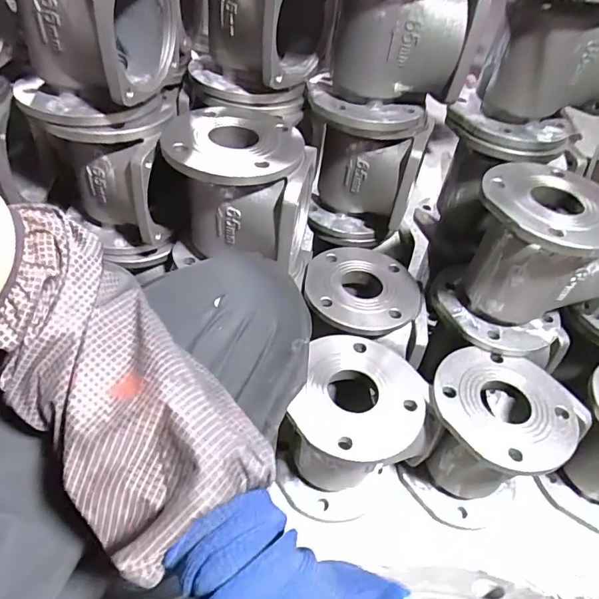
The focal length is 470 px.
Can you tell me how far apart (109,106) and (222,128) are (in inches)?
5.43

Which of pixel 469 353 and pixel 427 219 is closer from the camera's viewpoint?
pixel 469 353

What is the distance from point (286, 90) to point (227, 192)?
7.29 inches

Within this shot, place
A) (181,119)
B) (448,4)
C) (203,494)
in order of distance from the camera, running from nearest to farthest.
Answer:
1. (203,494)
2. (448,4)
3. (181,119)

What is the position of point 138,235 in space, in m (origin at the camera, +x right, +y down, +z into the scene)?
(-0.234, -0.094, 0.691)

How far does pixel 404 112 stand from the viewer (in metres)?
0.673

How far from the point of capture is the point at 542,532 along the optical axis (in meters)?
0.686

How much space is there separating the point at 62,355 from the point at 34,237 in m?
0.066

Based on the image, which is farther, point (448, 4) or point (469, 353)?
point (469, 353)

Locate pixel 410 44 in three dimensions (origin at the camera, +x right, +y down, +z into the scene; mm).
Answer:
(145, -332, 618)

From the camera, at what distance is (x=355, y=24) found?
0.597 meters

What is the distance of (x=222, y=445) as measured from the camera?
0.707 feet

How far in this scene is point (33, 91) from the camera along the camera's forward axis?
0.581m

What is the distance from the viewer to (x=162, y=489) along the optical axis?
0.729 feet

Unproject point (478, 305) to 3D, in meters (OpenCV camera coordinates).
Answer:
(0.252, 0.009, 0.668)

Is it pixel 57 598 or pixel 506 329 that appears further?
pixel 506 329

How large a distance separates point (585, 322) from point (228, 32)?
650 millimetres

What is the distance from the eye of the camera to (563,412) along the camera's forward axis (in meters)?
0.605

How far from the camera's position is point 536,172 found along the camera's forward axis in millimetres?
601

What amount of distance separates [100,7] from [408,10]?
1.123ft

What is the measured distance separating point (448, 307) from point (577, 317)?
20.5 cm

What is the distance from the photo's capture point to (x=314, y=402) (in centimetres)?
58.6

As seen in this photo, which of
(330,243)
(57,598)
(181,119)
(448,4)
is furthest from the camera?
(330,243)
